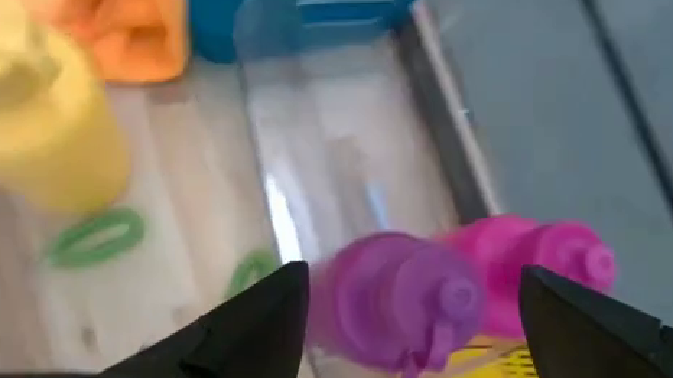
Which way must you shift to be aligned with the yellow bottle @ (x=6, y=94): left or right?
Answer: left
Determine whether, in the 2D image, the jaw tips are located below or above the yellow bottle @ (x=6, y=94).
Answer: below
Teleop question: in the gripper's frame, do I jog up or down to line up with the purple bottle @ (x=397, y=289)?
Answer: down
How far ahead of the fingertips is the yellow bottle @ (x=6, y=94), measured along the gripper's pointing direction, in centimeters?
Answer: about 8.5 centimeters
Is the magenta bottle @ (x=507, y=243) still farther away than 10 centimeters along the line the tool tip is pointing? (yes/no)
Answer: yes
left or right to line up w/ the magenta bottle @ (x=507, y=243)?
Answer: right
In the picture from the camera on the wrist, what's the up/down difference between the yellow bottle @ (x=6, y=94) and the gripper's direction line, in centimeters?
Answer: 3.2 centimeters up
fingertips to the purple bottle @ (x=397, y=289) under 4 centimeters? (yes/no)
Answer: no
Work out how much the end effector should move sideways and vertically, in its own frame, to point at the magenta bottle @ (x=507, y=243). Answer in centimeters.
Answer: 6.5 centimeters right; 5.8 centimeters down
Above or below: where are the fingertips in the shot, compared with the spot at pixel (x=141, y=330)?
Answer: above
